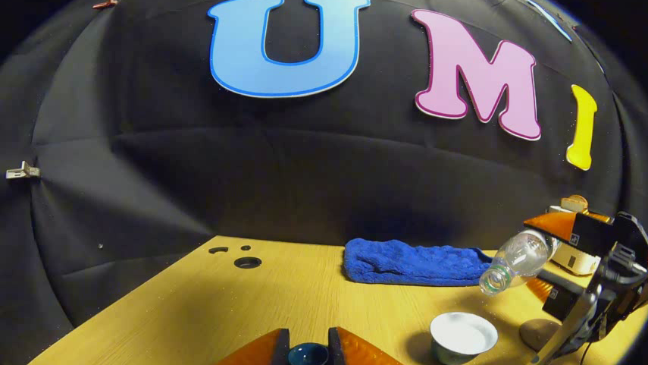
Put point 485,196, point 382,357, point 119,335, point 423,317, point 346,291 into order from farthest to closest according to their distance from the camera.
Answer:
point 485,196 > point 346,291 > point 423,317 > point 119,335 > point 382,357

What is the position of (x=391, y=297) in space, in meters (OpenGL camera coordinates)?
(0.114, -0.205, -0.340)

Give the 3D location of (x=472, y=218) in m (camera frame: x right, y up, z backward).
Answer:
(0.356, -0.080, -0.495)

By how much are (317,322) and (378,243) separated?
0.289 metres

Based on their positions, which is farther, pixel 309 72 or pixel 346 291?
pixel 309 72

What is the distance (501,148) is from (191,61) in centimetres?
68.8

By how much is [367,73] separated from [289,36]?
0.564 ft

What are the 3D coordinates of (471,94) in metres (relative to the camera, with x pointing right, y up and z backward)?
(0.311, 0.224, -0.414)

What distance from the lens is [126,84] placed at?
38.2 cm

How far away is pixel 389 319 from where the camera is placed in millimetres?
277

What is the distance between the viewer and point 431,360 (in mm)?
183

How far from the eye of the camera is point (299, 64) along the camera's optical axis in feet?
1.342

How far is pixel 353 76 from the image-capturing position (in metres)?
0.425

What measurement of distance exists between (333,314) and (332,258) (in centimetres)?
20.8

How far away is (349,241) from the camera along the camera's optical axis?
0.547 meters

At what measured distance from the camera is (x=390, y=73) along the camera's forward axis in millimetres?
422

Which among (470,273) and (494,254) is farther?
(494,254)

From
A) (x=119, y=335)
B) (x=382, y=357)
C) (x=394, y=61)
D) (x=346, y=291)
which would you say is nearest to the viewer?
(x=382, y=357)

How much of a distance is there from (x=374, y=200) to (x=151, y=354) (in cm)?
49.3

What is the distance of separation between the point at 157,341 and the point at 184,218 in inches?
16.11

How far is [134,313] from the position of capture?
21.1cm

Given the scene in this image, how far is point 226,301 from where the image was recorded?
0.292 meters

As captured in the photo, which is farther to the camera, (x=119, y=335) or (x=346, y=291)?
(x=346, y=291)
